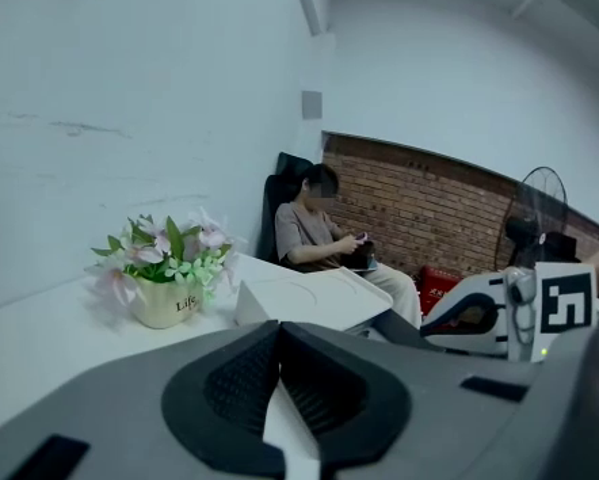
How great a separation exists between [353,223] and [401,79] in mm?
1239

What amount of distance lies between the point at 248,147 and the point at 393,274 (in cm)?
92.5

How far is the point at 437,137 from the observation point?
1.295m

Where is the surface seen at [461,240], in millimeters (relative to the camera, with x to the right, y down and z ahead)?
(1421, 29, 1577)

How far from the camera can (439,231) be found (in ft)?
5.269

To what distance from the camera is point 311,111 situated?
4.508ft

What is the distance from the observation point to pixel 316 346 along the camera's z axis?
0.265ft

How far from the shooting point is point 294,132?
136.3cm

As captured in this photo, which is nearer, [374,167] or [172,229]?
[172,229]

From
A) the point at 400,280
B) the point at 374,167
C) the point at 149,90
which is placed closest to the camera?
the point at 149,90

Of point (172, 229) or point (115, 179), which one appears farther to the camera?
point (115, 179)

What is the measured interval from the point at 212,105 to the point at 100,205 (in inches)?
17.34

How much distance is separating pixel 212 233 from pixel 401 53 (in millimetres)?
1944

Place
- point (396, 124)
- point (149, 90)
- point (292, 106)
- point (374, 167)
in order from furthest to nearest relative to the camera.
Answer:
point (374, 167) → point (396, 124) → point (292, 106) → point (149, 90)

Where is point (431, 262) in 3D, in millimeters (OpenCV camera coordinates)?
(1173, 212, 1684)

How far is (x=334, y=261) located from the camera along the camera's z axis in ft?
3.500

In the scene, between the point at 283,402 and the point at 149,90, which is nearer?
the point at 283,402

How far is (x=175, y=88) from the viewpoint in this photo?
0.372 meters

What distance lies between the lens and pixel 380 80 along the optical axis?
126.9cm

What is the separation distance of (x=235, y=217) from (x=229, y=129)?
38.1 centimetres

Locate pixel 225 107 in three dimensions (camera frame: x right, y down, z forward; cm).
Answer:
(-24.6, -45.1, 58.4)

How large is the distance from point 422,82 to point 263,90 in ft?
4.259

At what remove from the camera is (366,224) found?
1.743 m
